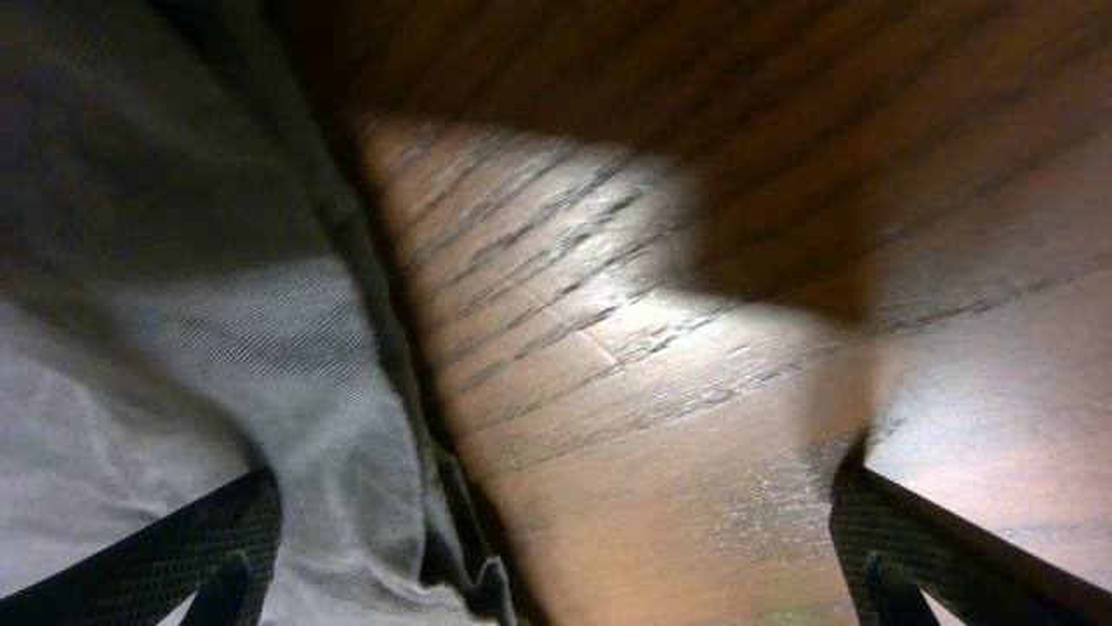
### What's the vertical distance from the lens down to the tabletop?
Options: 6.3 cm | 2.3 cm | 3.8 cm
6.3 cm

